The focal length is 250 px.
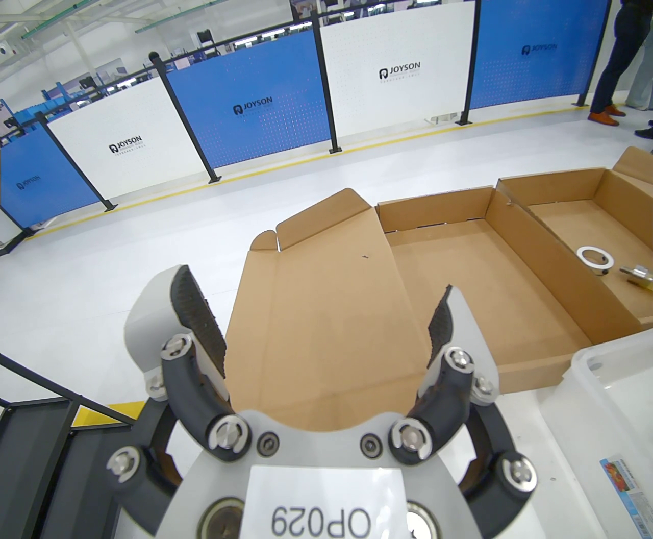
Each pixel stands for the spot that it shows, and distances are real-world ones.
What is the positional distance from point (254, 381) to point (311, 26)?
296.4 cm

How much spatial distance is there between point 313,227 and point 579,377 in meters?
0.392

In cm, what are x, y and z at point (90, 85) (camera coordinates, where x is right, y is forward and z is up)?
(-351.3, 338.3, 291.3)

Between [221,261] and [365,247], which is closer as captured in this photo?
[365,247]

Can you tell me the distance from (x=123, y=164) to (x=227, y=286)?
8.617 feet

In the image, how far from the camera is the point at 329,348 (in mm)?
286

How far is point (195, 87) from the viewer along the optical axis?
8.043 ft

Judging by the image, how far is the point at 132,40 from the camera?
319.5cm

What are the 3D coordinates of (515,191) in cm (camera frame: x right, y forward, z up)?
(37.4, 44.2, 15.6)

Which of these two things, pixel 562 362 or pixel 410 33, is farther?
pixel 410 33

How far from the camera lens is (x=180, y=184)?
3.064m

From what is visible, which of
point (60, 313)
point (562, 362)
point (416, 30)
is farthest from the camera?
point (416, 30)

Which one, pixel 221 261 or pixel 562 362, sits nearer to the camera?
pixel 562 362

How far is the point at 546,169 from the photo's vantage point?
163.8 cm

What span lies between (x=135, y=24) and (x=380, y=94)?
3.758 metres

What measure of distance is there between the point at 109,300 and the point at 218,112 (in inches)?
87.36

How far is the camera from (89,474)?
2.782ft

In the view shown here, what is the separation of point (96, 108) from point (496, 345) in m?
3.861

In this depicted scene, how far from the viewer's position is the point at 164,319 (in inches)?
3.50

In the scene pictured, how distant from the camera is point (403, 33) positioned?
2112 millimetres

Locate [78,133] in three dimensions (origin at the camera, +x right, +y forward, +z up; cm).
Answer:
(-272.9, 255.5, 160.7)

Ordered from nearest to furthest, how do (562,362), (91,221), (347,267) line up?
1. (562,362)
2. (347,267)
3. (91,221)

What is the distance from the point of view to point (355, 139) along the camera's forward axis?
2781 mm
